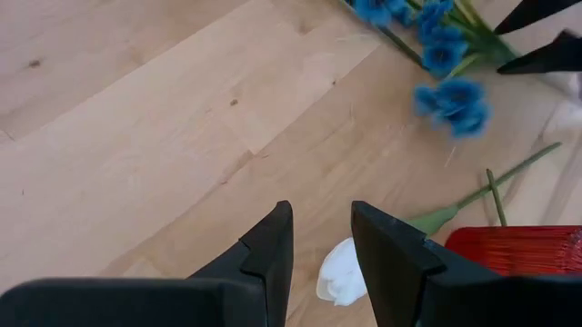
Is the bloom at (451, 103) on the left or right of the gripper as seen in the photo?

right

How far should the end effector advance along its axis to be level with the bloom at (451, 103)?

168 millimeters

